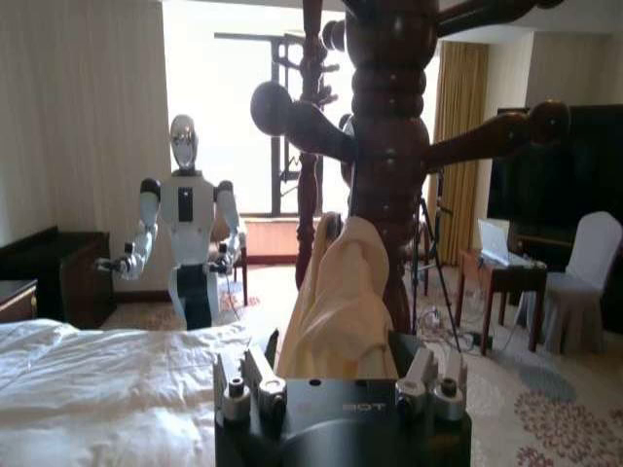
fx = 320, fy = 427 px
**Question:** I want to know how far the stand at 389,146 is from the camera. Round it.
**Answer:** 0.3 metres

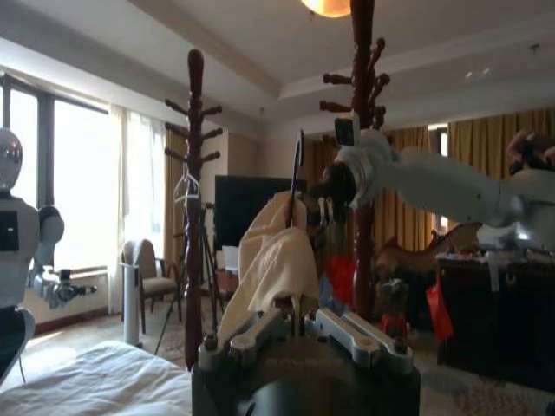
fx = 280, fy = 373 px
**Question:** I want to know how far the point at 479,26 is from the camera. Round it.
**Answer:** 3.1 metres

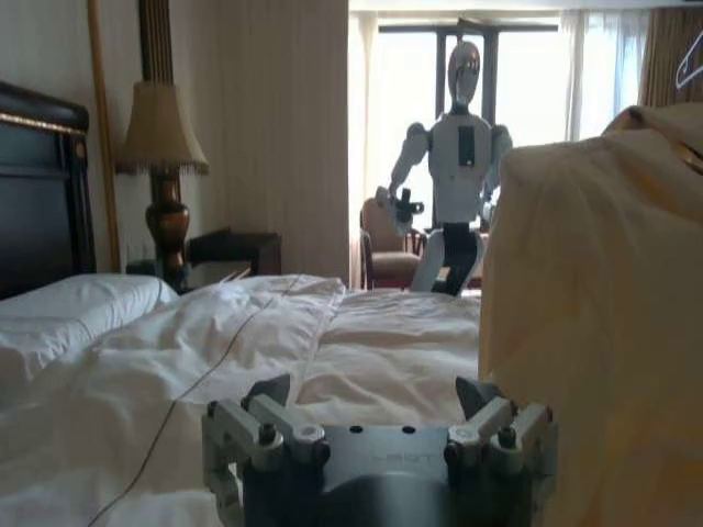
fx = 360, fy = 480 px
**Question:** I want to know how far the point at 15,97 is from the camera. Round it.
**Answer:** 1.2 metres

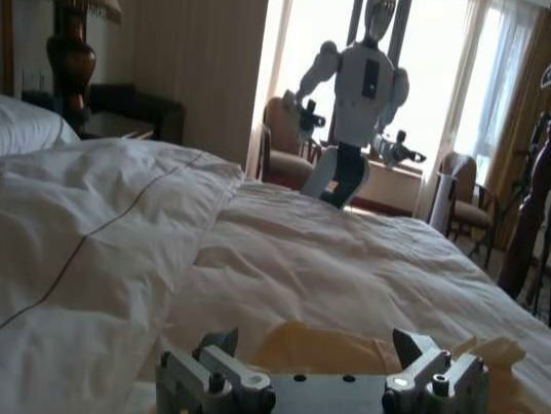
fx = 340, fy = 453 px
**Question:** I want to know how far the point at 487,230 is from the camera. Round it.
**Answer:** 3.9 metres

